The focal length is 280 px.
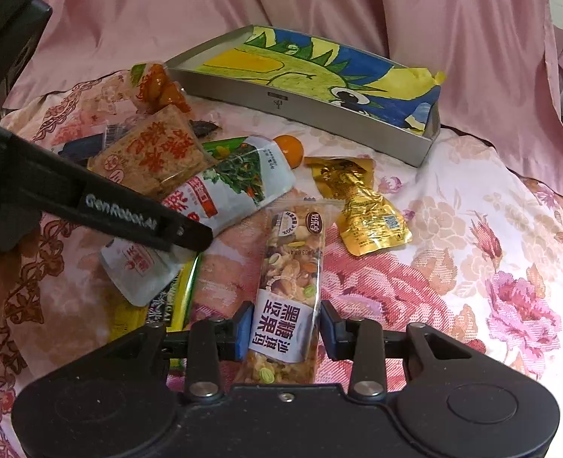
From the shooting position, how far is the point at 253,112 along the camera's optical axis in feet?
1.004

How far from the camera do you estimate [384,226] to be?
217 mm

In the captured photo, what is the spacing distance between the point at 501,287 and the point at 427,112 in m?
0.241

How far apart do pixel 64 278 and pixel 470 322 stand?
12.38 inches

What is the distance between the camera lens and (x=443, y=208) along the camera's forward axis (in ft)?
0.759

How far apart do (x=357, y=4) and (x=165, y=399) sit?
1.822 ft

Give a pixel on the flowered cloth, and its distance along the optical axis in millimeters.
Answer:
[471, 267], 200 millimeters

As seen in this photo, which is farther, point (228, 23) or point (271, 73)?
point (228, 23)

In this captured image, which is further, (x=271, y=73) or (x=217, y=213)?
(x=271, y=73)

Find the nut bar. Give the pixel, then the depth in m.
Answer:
(293,282), 0.133 m

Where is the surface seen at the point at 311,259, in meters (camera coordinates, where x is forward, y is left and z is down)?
(0.142, -0.015, 0.015)

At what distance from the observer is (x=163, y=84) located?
0.278 metres

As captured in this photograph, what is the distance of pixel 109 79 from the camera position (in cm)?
33.8

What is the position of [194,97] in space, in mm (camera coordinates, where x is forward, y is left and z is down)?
(323, 113, -170)

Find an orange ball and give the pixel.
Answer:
(290, 150)

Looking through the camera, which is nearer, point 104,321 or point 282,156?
point 104,321

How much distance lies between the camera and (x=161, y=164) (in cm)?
21.3

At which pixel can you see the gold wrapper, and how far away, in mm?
(362,207), 224 mm

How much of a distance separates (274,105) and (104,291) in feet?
0.813

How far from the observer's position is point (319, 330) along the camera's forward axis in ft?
0.399

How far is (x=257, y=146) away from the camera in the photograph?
0.679 feet

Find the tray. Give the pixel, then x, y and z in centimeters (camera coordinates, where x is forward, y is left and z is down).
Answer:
(306, 111), at (27.9, -2.6, -12.5)
